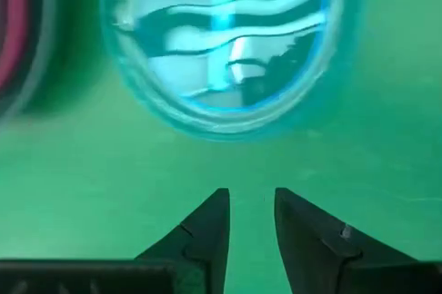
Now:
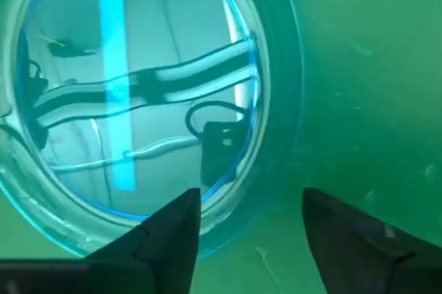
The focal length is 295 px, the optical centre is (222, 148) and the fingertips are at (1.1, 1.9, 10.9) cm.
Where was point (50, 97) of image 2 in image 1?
[168, 14]
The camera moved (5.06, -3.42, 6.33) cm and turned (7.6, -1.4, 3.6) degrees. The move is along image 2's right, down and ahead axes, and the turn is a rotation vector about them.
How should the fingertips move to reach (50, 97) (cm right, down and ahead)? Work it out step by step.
Match in image 1: (168, 14)
Lens distortion: small
With the camera's turn undone = (168, 14) rotated by (-7.6, 1.4, -3.6) degrees = (171, 62)
Disparity in x = 171 − 50 = 121 px
Pixels from centre = 171 − 222 = -51 px
Depth = (focal length × move right − pixels from centre × move ahead) ÷ disparity = (295 × 5.06 − (-51) × 6.33) ÷ 121 = (1492.7 − (-322.83)) ÷ 121 = 1815.53 ÷ 121 = 15.0 cm
Right of the camera ≈ -8.9 cm
Down from the camera ≈ -2.6 cm
Offset = (right, down, depth) − fingertips = (-8.9, -2.6, 15.0) − (1.1, 1.9, 10.9) = (-10.0, -4.5, 4.1) cm
Is that point where the fingertips would close? no
